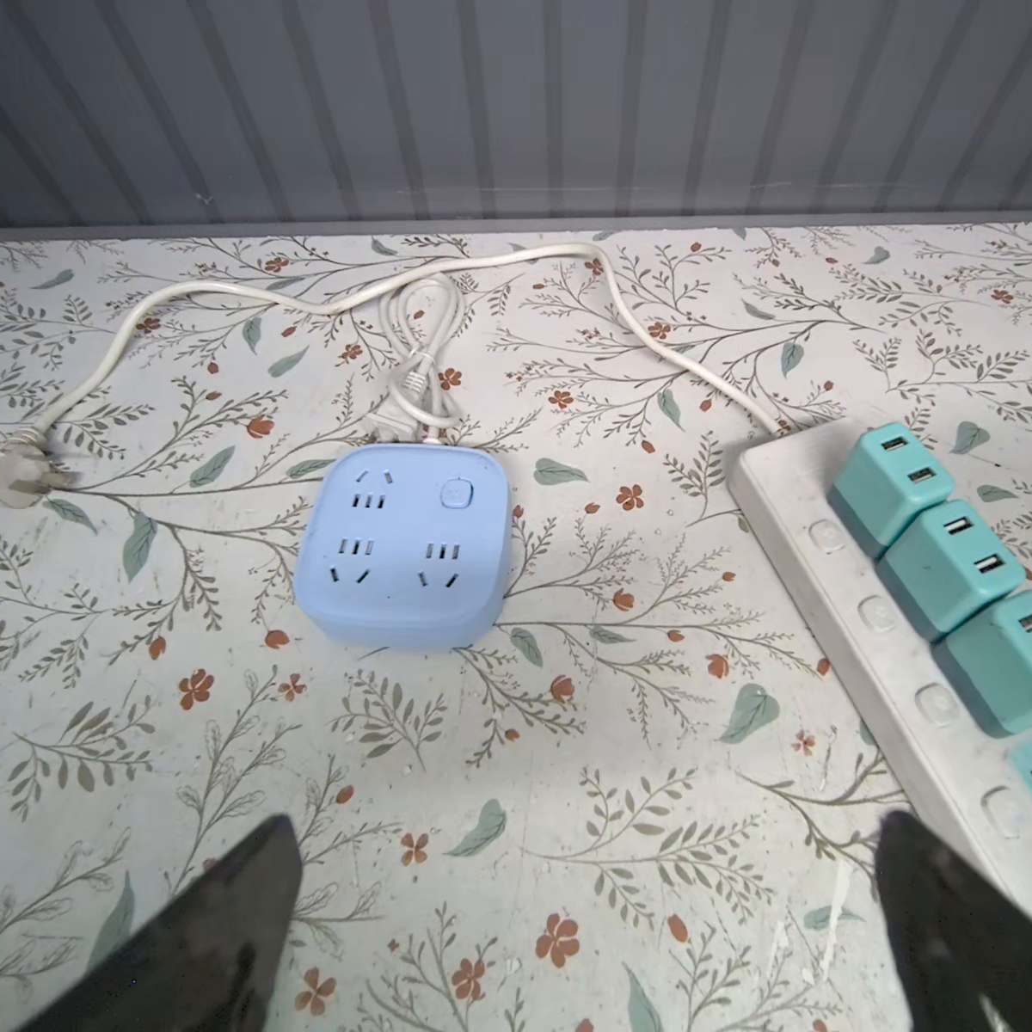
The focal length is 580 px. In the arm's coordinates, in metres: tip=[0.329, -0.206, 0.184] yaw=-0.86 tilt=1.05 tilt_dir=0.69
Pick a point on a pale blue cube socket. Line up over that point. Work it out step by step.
Pale blue cube socket: at (402, 544)
Going straight down, the gripper lands at: (571, 897)
Offset right in the picture ≈ -0.082 m
Offset up in the picture ≈ 0.136 m
Picture right, in the arm's axes = (cos(yaw), sin(yaw)) = (cos(-0.86), sin(-0.86)) = (0.652, -0.758)
Picture up, in the arm's axes = (-sin(yaw), cos(yaw)) = (0.758, 0.652)
Move = offset right × picture right + offset up × picture up = -0.082 × (0.652, -0.758) + 0.136 × (0.758, 0.652) = (0.050, 0.151) m
New position = tip + move = (0.329, -0.206) + (0.050, 0.151) = (0.379, -0.055) m
Distance to move = √(0.050² + 0.151²) = 0.159 m
Already lined up (within 0.02 m)? 0.159 ≥ 0.02, so no
